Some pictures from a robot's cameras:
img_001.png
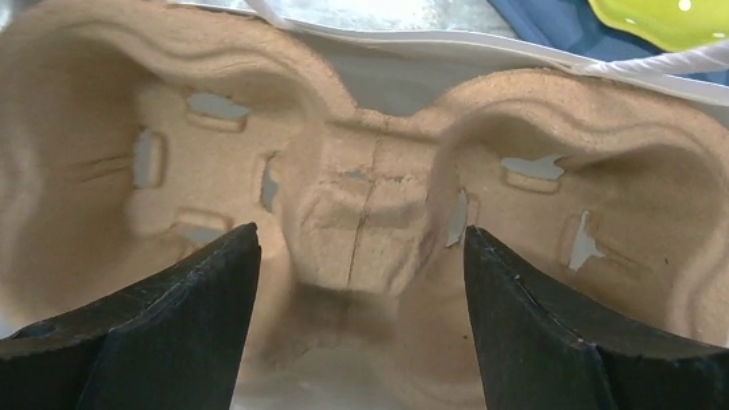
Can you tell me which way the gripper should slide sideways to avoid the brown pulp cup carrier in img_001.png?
Right.

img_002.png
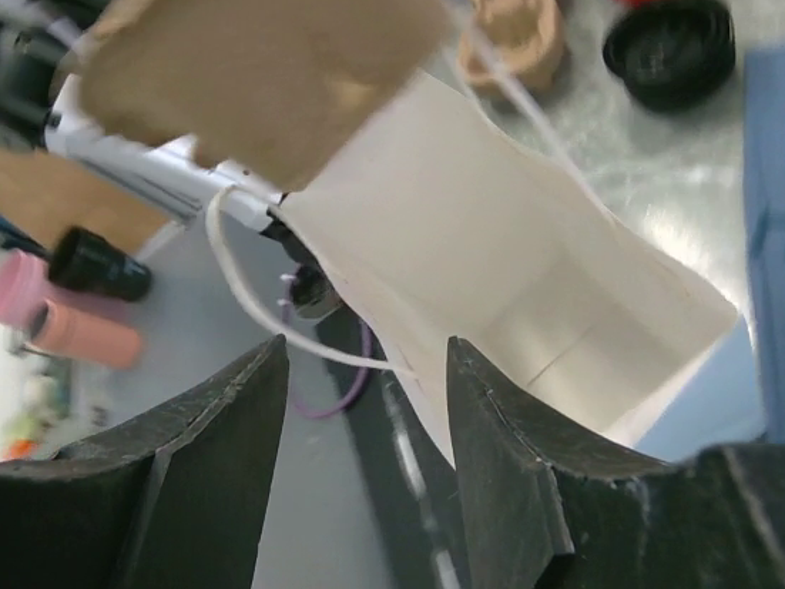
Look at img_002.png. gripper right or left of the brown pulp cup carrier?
Right.

